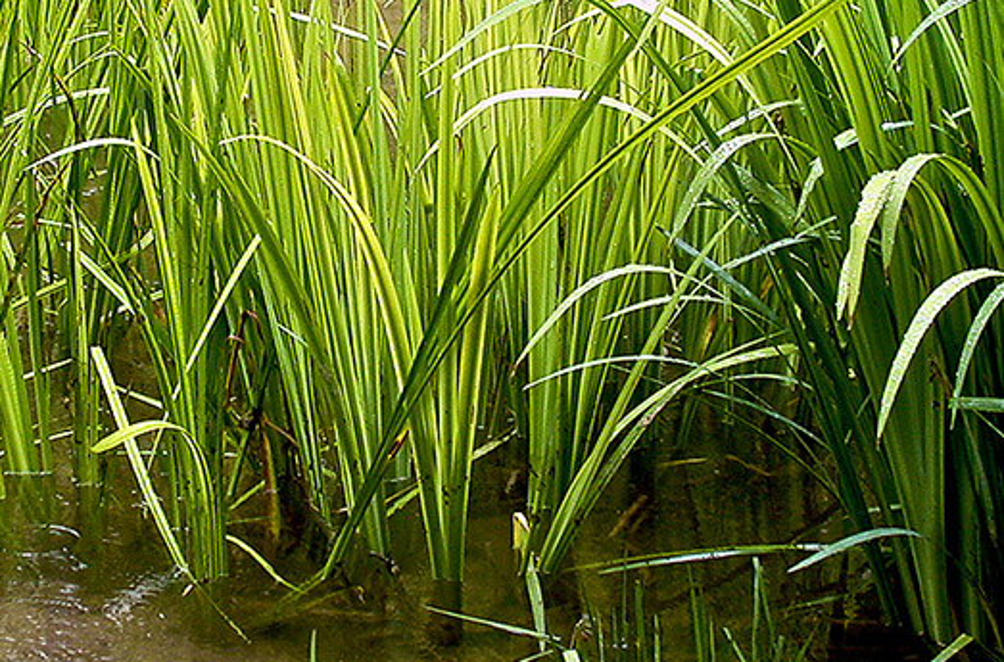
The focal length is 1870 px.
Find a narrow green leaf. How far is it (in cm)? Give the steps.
Position in the image: (851, 545)
Edge pixels: (788, 568), (916, 532)
Size in the image = sqrt((916 - 788)^2 + (568 - 532)^2) = 133 px
True size ≈ 15.0 cm
Distance = focal length * true size / size in the image = 1870 * 15.0 / 133 = 210.9 cm
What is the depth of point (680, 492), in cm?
273.9
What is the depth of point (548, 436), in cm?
250.1
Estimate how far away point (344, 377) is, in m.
2.376
